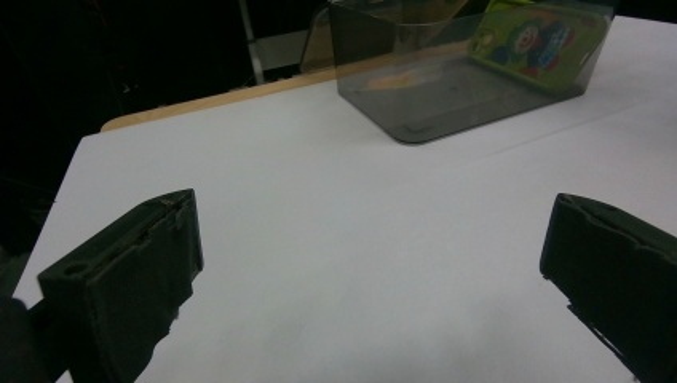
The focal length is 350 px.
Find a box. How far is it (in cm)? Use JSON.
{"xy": [444, 69], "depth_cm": 27.1}
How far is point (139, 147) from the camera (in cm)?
34.7
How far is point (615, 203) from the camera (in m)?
0.227
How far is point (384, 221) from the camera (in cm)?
23.3
